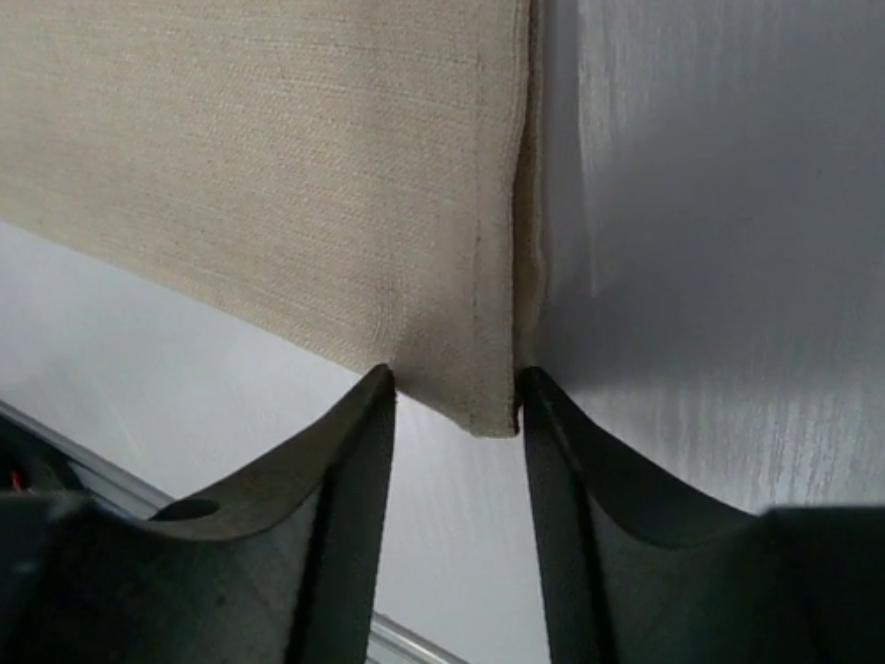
Prompt: Distance from the jaw tips to the napkin seen at (256, 108) along the approach axis? Give it in cm.
Response: 4.4 centimetres

Prompt: Which way should the end effector shift to line up with the napkin seen at (256, 108), left or right?
Response: left

